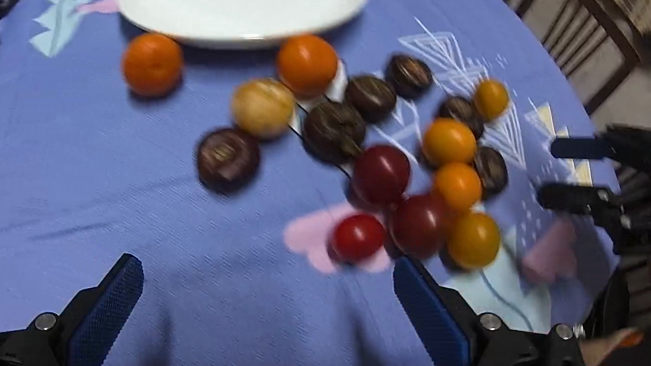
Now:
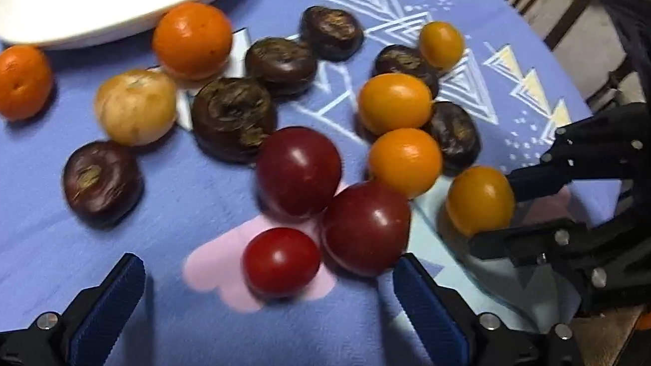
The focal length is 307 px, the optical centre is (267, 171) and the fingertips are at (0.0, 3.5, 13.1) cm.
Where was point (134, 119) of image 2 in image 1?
[267, 117]
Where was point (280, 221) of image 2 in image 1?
[363, 209]
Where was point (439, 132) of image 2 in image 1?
[478, 168]
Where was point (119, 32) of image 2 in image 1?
[244, 44]
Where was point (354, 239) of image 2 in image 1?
[413, 232]
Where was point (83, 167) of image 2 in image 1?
[219, 145]
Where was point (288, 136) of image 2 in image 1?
[381, 152]
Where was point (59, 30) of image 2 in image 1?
[192, 29]
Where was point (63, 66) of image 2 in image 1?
[187, 59]
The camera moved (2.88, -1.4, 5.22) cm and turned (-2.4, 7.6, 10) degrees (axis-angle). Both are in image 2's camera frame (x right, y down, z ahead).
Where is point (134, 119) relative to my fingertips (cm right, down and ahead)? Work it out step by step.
Match in image 1: (267, 117)
Lens distortion: too large to triangulate
Estimated depth ≈ 12.5 cm
Right of the camera ≈ -5.9 cm
Down from the camera ≈ -2.3 cm
From the fingertips = (right, down, depth) − fingertips = (-5.9, -2.3, 12.5) − (0.0, 3.5, 13.1) = (-5.9, -5.8, -0.6) cm
Between the fingers? no
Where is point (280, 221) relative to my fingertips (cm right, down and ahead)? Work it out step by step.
Match in image 1: (363, 209)
Lens distortion: too large to triangulate
Estimated depth ≈ 13.9 cm
Right of the camera = (x − centre x) × depth / focal length = (280 − 267) × 13.9 / 307 = 0.6 cm
Down from the camera = (y − centre y) × depth / focal length = (221 − 171) × 13.9 / 307 = 2.3 cm
From the fingertips = (right, down, depth) − fingertips = (0.6, 2.3, 13.9) − (0.0, 3.5, 13.1) = (0.6, -1.2, 0.8) cm
Between the fingers? maybe
